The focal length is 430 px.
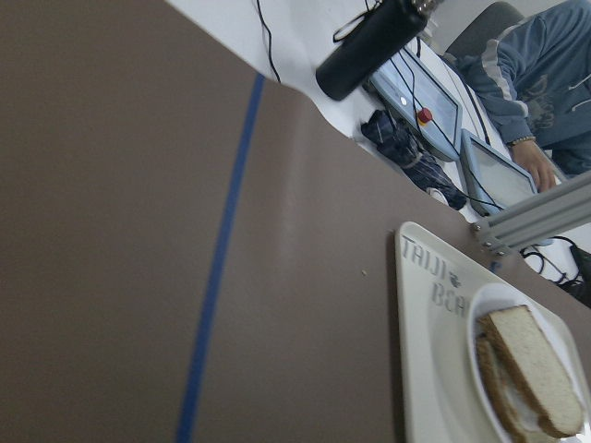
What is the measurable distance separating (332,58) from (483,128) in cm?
62.1

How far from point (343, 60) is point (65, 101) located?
436 mm

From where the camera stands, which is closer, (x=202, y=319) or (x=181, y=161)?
(x=202, y=319)

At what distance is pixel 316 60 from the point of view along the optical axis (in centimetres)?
70.0

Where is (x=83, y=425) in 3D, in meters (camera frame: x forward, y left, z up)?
(0.234, 0.116, -0.111)

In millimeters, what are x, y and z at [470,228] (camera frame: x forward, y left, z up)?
(615, -250, -6)

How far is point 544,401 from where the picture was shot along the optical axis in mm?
441

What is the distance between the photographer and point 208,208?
34.6 centimetres

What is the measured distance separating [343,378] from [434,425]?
0.115m

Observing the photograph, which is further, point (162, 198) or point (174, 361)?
point (162, 198)

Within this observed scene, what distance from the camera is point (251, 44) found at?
0.594 m

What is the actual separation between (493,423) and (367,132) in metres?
0.451

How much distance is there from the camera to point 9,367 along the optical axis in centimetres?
22.4

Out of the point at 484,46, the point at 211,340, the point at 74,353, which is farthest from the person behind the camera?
the point at 484,46

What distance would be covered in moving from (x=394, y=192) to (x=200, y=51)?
277 millimetres

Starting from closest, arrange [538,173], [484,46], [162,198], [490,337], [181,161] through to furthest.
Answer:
[162,198], [181,161], [490,337], [538,173], [484,46]

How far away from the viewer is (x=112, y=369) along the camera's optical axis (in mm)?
254

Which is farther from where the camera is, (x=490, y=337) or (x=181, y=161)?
(x=490, y=337)

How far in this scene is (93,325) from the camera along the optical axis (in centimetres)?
25.8

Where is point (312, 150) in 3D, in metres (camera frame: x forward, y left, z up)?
(0.465, -0.018, 0.079)

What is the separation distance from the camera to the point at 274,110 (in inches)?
17.79

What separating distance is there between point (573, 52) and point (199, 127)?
1.319 m

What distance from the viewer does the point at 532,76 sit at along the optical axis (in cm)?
131.7
